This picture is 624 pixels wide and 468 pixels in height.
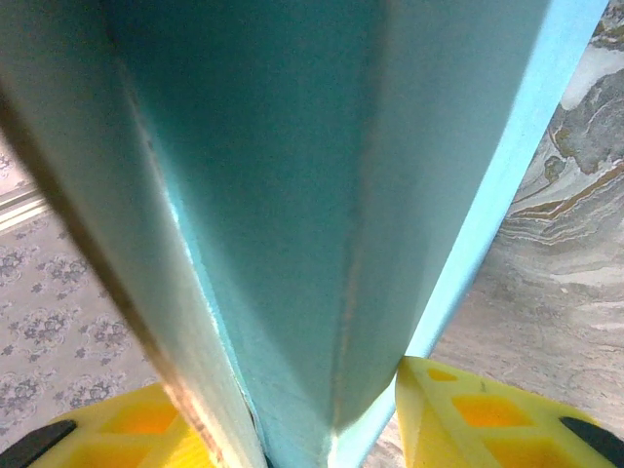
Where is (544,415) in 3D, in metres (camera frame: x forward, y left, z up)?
(0.063, -0.039, -0.030)

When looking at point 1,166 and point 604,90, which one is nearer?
point 604,90

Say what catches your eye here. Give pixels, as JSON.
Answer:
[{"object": "paper box", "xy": [292, 194]}]

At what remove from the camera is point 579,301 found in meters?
0.159

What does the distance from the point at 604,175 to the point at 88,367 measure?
1.975ft

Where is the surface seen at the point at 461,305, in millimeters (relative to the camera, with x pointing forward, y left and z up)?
(214, -84, -40)

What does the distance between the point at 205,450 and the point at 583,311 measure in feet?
0.537

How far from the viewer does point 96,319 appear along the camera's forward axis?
1.800ft

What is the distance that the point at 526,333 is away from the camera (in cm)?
19.0

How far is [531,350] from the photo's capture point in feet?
0.633

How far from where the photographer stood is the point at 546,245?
15.7 centimetres

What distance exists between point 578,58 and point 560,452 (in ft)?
0.377

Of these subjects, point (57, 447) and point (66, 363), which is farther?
point (66, 363)

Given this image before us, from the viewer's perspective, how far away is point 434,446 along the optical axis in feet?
0.212

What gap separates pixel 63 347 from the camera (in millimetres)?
522

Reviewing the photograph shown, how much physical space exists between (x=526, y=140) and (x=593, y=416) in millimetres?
147

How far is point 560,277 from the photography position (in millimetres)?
160

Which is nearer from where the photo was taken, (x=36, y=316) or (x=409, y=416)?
(x=409, y=416)
